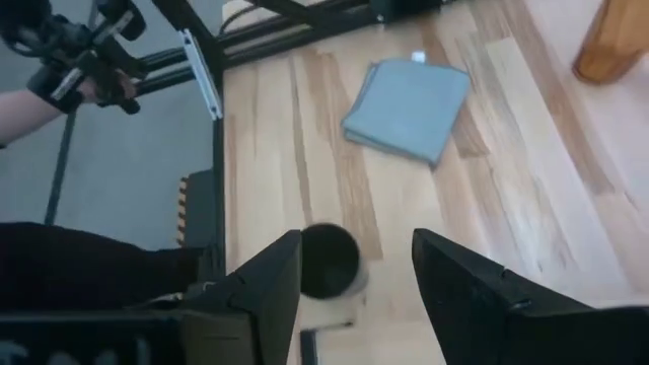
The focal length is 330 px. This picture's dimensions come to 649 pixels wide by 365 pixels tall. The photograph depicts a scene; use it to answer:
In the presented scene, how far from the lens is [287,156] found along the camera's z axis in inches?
20.83

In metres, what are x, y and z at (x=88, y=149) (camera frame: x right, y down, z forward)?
(-1.271, -0.190, 1.752)

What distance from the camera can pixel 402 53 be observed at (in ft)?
1.792

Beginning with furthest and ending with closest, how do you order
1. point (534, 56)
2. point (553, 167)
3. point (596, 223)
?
point (534, 56)
point (553, 167)
point (596, 223)

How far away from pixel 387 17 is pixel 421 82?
14.7cm

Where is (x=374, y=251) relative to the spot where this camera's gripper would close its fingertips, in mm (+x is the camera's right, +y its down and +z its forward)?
(55, 71, 334)

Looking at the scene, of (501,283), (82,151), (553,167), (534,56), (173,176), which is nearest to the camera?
(501,283)

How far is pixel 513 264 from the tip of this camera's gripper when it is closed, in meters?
0.369

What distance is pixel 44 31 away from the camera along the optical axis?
0.414 metres

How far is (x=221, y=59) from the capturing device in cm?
61.8

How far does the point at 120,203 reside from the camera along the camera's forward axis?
1560mm

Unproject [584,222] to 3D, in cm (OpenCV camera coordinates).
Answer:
(31.2, 4.5, 39.5)

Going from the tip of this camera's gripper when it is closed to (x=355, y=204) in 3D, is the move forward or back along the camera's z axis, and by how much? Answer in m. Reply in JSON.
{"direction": "forward", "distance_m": 0.364}

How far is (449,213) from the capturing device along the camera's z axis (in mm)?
437

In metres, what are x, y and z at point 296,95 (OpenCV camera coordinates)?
(-0.051, -0.153, 0.568)

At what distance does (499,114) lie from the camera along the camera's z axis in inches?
18.46

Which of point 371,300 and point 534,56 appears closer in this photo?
point 371,300

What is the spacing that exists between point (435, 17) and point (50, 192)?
2.058 metres

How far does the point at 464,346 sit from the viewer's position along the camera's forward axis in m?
0.074

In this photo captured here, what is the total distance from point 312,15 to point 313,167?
0.273m

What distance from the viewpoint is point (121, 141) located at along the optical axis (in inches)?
67.20

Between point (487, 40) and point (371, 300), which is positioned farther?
point (487, 40)

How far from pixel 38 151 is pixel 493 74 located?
2.353m

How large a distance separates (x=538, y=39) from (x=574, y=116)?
0.458 ft

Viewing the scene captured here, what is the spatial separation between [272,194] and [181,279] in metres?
0.174

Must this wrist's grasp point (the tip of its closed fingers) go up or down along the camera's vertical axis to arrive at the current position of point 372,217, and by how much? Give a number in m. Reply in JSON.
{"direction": "down", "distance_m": 0.027}
